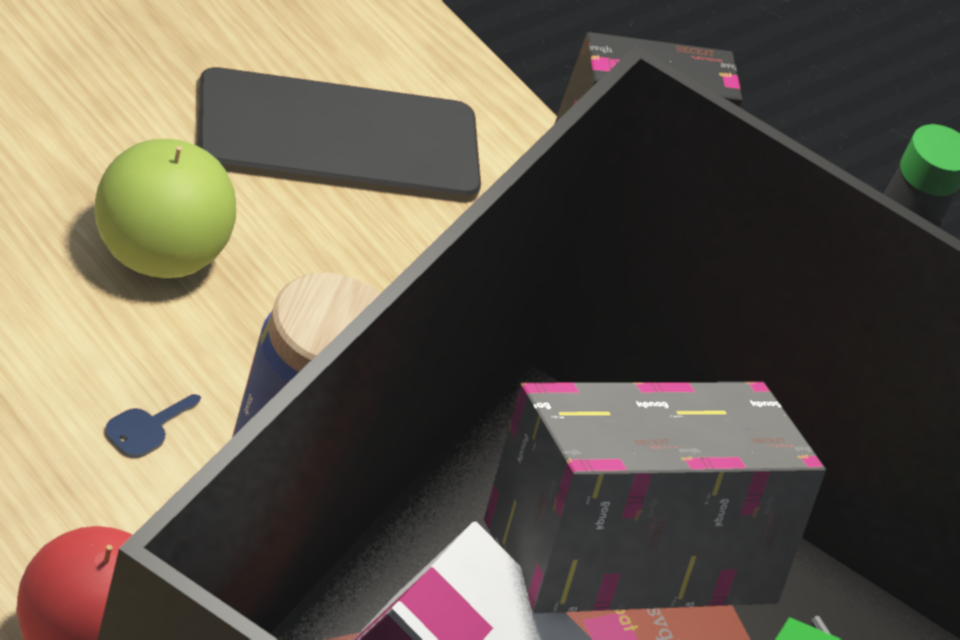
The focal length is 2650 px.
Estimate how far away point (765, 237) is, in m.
1.26
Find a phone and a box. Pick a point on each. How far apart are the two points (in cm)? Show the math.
Phone: pixel (339, 134), depth ≈ 146.7 cm
Box: pixel (651, 495), depth ≈ 111.9 cm
Offset across the image ≈ 23.2 cm
Depth offset = 146.7 - 111.9 = 34.8 cm
Total distance = √(offset across the image² + depth offset²) = √(23.2² + 34.8²) = 41.8 cm
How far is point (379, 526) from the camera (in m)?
1.29
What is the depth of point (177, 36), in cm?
150.1
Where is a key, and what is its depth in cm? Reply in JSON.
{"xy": [144, 427], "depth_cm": 130.0}
